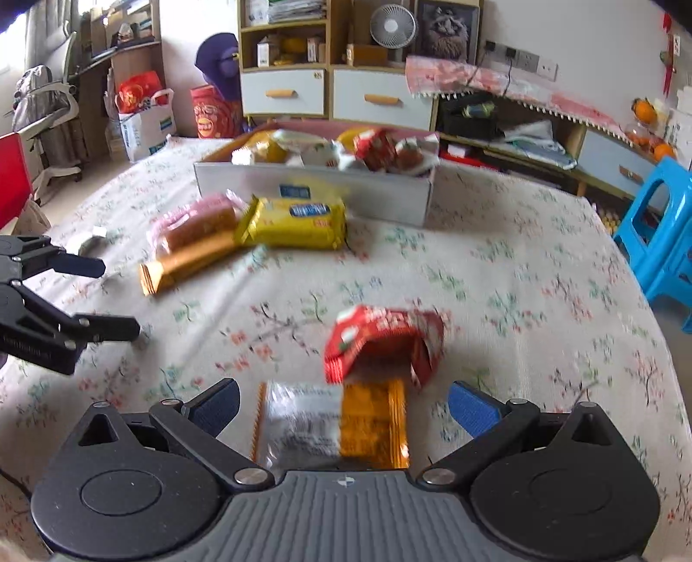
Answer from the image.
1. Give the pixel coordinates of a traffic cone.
not in view
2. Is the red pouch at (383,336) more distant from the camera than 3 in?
yes
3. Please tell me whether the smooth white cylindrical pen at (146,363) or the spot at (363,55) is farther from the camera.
not in view
